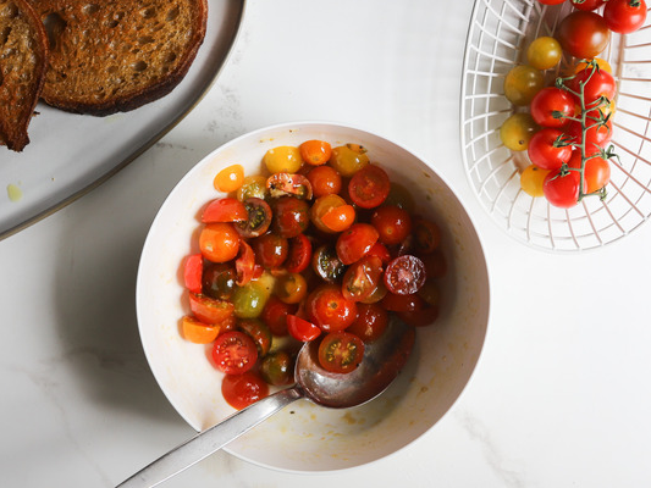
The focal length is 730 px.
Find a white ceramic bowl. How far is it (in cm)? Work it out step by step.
Pixel: (304, 419)
Edges: (138, 275), (478, 358)
Size in pixels = sqrt((478 - 138)**2 + (358 - 275)**2) = 350 px
Actual size ~ 20.6 cm
Distance = focal length * actual size / size in pixels = 730 * 20.6 / 350 = 43.0 cm
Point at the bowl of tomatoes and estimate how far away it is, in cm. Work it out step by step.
Pixel: (312, 283)
Edges: (138, 288), (487, 290)
Size in pixels = sqrt((487 - 138)**2 + (290 - 288)**2) = 349 px
Actual size ~ 20.8 cm
Distance = focal length * actual size / size in pixels = 730 * 20.8 / 349 = 43.5 cm
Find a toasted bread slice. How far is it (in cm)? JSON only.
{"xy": [93, 35], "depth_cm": 45.5}
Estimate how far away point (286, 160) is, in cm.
43.4
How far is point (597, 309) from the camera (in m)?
0.482
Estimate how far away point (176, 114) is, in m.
0.456
